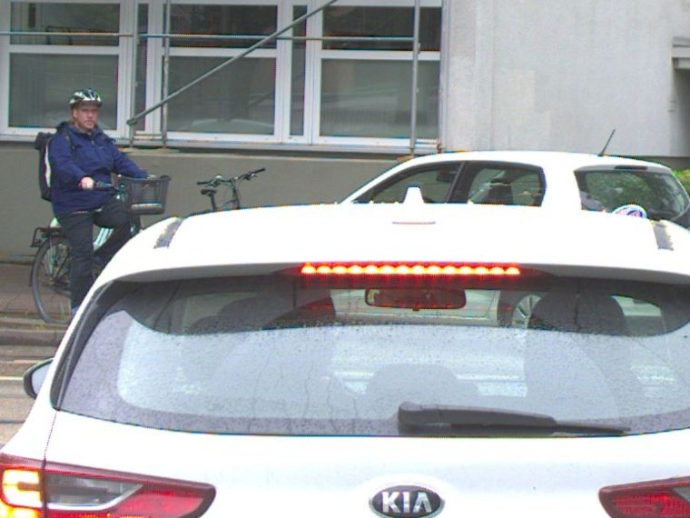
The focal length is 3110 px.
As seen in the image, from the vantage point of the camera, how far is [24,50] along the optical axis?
3325cm

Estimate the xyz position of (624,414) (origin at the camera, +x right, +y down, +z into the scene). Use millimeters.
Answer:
(486, 270, 5431)

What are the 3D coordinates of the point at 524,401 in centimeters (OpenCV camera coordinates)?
(31, 24, 535)

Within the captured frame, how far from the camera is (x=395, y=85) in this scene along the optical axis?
104ft

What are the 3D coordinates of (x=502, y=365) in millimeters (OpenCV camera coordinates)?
(270, 182, 5353)

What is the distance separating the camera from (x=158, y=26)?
3265cm

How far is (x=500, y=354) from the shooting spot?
17.6 feet

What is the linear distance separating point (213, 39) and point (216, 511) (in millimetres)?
31967

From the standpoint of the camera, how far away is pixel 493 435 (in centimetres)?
526

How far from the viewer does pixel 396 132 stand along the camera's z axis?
3168 cm

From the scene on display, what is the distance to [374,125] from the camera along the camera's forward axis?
31905 mm

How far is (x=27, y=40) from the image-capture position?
33267mm

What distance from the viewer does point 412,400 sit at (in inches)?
215
